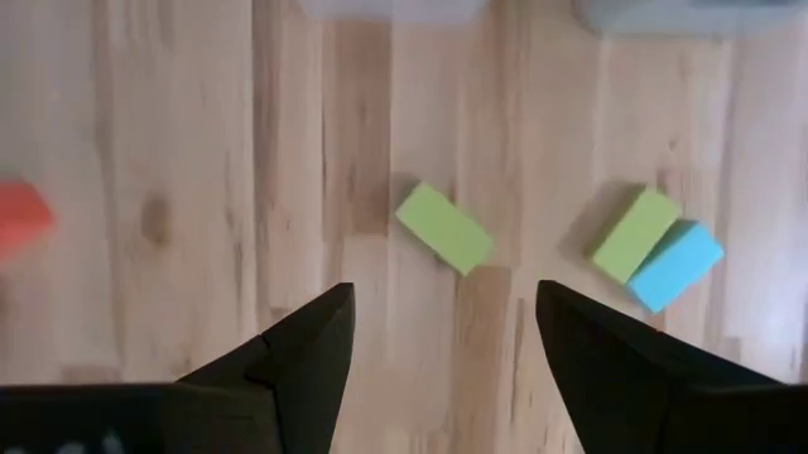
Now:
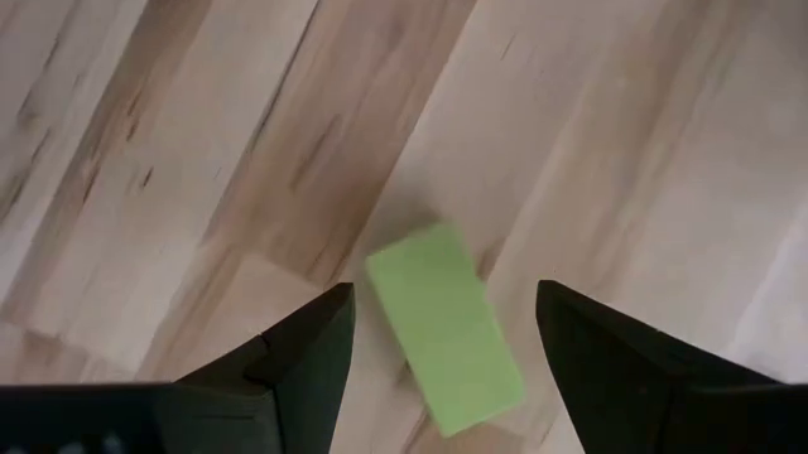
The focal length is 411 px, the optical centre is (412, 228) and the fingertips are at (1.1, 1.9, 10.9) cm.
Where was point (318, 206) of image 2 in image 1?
[365, 201]
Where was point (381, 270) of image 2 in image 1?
[405, 216]
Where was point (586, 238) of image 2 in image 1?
[495, 162]
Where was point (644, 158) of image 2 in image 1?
[506, 109]
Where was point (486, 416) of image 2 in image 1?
[479, 261]
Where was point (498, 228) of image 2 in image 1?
[450, 176]
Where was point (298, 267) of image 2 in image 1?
[369, 232]
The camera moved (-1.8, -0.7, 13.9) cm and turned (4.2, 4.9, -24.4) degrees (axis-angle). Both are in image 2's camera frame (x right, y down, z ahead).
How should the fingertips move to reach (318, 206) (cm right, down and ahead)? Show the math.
In image 1: (365, 201)
Lens distortion: small
With the camera's turn undone = (365, 201) rotated by (-4.2, -4.9, 24.4) degrees = (339, 206)
Shift in x = 339 - 318 = 21 px
Pixels from centre = 339 - 412 = -73 px
Depth = (focal length · move right - pixels from centre · move ahead) / shift = (411 · (-1.8) - (-73) · 13.9) / 21 = (-739.8 - (-1014.7)) / 21 = 274.9 / 21 = 13.1 cm
Right of the camera = (x - centre x) · depth / focal length = (318 - 412) · 13.1 / 411 = -3.0 cm
Down from the camera = (y - centre y) · depth / focal length = (206 - 228) · 13.1 / 411 = -0.7 cm
Offset = (right, down, depth) - fingertips = (-3.0, -0.7, 13.1) - (1.1, 1.9, 10.9) = (-4.1, -2.6, 2.2) cm
Between the fingers? no
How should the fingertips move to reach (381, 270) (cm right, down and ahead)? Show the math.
In image 1: (405, 216)
Lens distortion: small
With the camera's turn undone = (405, 216) rotated by (-4.2, -4.9, 24.4) degrees = (370, 236)
Shift in y = 236 - 270 = -34 px
Pixels from centre = 236 - 228 = 8 px
Depth = (focal length · move down - pixels from centre · move ahead) / shift = (411 · (-0.7) - 8 · 13.9) / (-34) = (-287.7 - 111.2) / (-34) = -398.9 / (-34) = 11.7 cm
Right of the camera = (x - centre x) · depth / focal length = (381 - 412) · 11.7 / 411 = -0.9 cm
Down from the camera = (y - centre y) · depth / focal length = (270 - 228) · 11.7 / 411 = 1.2 cm
Offset = (right, down, depth) - fingertips = (-0.9, 1.2, 11.7) - (1.1, 1.9, 10.9) = (-2.0, -0.7, 0.8) cm
Between the fingers? maybe
